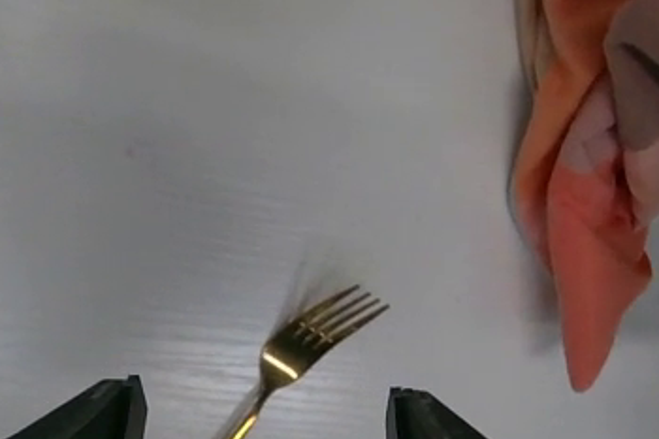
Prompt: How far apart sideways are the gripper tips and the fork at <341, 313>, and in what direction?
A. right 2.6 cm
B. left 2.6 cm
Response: A

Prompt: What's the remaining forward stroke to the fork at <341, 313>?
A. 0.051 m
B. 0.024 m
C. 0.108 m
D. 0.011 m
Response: C

